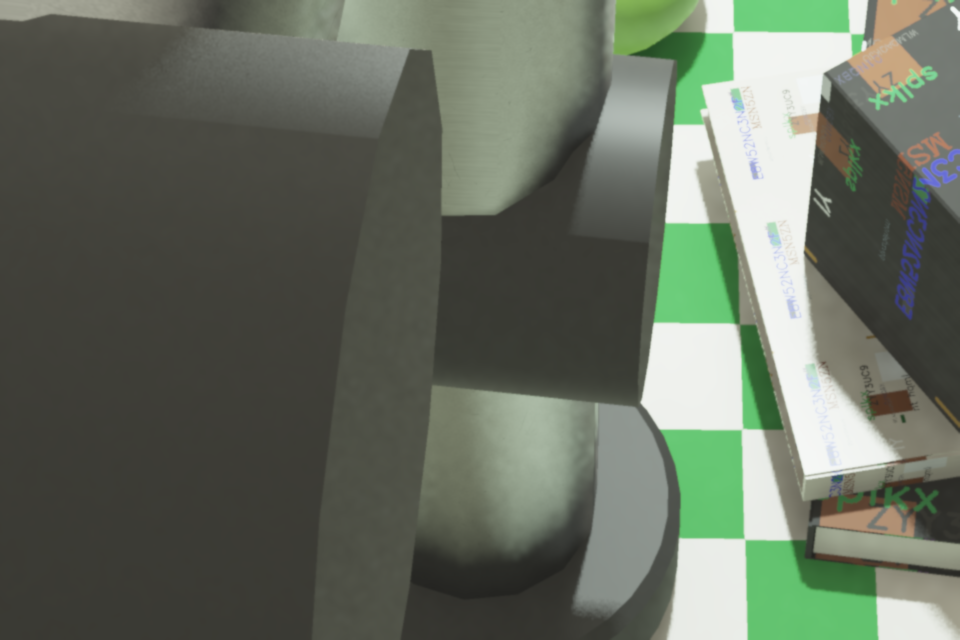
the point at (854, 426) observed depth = 1.02 m
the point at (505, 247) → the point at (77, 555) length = 0.52 m
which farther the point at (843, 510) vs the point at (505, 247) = the point at (843, 510)
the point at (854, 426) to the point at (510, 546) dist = 0.12 m
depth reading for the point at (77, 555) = 0.32 m
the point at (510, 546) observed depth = 0.96 m
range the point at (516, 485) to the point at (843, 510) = 0.13 m
